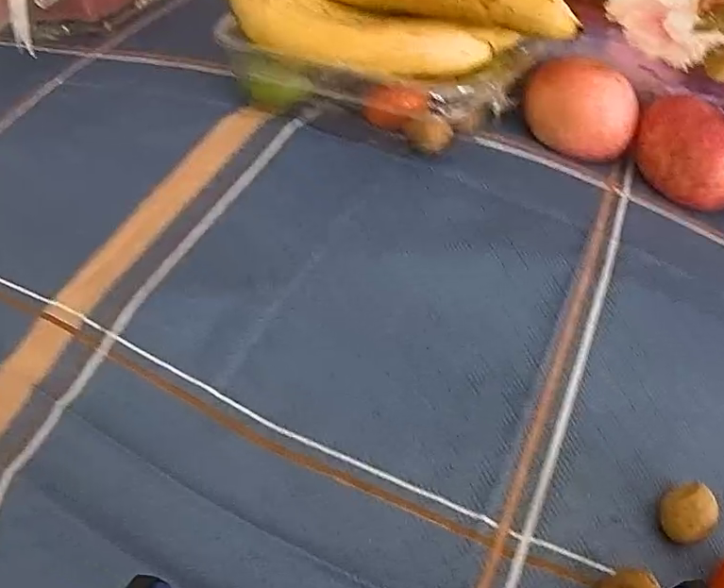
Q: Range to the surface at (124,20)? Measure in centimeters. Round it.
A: 47 cm
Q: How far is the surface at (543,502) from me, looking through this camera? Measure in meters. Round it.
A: 0.20 m
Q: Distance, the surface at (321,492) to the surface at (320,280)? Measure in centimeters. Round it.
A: 10 cm
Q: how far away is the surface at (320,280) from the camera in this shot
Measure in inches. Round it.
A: 11 in
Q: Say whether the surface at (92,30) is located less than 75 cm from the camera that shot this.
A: Yes
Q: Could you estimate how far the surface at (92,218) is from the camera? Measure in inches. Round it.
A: 12 in
